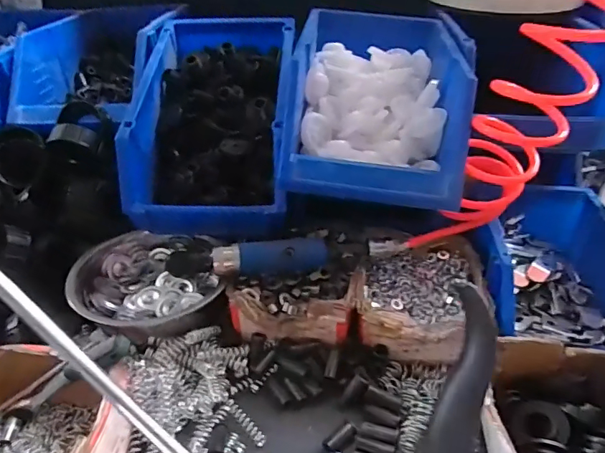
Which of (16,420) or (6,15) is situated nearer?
(16,420)

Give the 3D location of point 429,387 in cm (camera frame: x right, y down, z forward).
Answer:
(12.6, 16.1, 46.4)

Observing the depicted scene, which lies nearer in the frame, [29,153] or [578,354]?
[578,354]

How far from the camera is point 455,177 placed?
1.628 feet

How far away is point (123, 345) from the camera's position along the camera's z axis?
401 mm

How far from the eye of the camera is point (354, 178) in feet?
1.681

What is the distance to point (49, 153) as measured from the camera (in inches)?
22.95

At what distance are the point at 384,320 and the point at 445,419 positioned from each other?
25.4 cm

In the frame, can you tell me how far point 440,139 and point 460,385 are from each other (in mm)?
408

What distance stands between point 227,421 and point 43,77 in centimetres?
59.4

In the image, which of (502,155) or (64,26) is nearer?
(502,155)

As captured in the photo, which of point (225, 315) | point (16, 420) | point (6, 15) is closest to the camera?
point (16, 420)

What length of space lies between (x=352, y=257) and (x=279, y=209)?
102 mm

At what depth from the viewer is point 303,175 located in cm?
50.4

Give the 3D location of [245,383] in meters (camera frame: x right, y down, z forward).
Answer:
(-0.060, 0.164, 0.479)

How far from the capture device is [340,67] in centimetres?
62.5

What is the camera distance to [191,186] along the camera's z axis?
593 mm

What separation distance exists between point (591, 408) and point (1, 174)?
695 mm

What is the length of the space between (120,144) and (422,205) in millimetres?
347

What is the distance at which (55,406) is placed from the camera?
45.0 centimetres

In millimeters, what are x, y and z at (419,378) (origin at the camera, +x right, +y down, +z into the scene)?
(119, 155, 473)

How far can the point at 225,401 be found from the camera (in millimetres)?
454

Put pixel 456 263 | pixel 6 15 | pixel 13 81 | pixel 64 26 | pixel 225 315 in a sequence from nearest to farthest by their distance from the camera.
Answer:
1. pixel 225 315
2. pixel 456 263
3. pixel 13 81
4. pixel 64 26
5. pixel 6 15
